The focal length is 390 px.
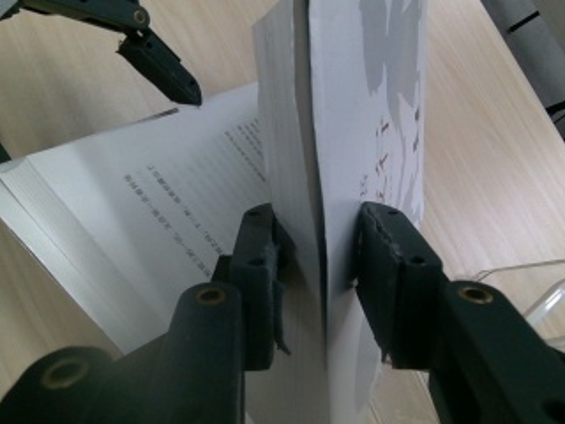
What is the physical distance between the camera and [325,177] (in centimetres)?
8.3

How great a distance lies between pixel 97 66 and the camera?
25.3 cm

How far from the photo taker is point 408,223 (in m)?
0.091

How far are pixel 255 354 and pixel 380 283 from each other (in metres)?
0.031

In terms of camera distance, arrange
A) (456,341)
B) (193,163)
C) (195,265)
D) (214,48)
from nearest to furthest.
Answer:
(456,341) < (195,265) < (193,163) < (214,48)

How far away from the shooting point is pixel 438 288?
0.074m

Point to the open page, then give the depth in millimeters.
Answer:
(179, 204), 168 millimeters

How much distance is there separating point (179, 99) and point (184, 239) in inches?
3.08

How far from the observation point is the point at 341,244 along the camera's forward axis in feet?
0.307

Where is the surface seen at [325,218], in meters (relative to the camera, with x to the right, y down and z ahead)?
(0.010, 0.001, 0.085)

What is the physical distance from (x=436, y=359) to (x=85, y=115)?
0.804 feet

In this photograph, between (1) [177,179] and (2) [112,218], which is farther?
(1) [177,179]

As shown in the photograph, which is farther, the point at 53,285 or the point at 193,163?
the point at 53,285

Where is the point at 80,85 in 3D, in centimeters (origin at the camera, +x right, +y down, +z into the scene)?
(-12.9, -8.1, 24.6)

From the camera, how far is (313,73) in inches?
2.91

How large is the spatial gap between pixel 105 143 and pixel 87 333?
113 millimetres

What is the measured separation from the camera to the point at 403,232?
0.087 m

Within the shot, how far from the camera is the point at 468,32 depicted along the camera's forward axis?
403 millimetres
